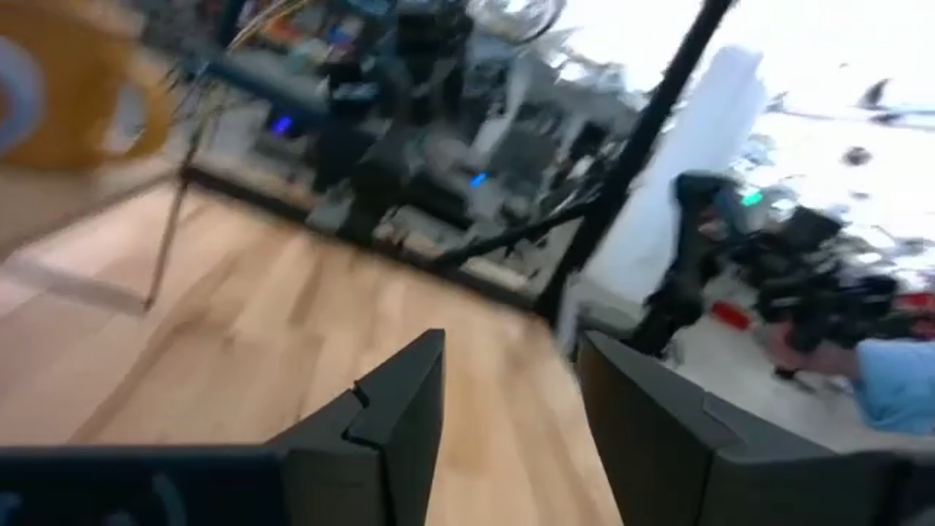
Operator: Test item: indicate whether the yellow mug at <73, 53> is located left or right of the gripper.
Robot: left
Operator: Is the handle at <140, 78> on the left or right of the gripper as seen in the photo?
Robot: left
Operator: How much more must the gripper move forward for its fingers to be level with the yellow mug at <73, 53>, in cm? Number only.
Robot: 20.1
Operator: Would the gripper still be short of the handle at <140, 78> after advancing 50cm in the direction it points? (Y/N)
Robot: N
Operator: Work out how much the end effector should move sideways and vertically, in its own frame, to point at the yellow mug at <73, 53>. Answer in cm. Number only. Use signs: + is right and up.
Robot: (-24.3, 8.0)
